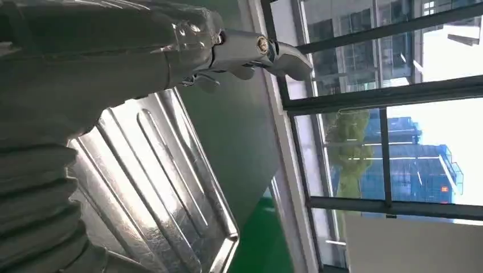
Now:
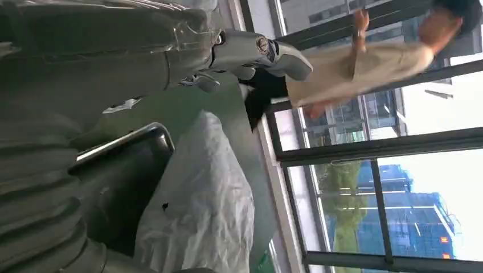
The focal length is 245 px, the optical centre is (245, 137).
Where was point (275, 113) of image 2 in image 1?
hidden
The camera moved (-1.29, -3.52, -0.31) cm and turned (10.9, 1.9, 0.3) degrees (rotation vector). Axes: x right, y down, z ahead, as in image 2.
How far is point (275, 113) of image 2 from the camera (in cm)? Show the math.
Match in image 1: hidden, so can't triangulate
Depth by eye ≈ 261.9 cm
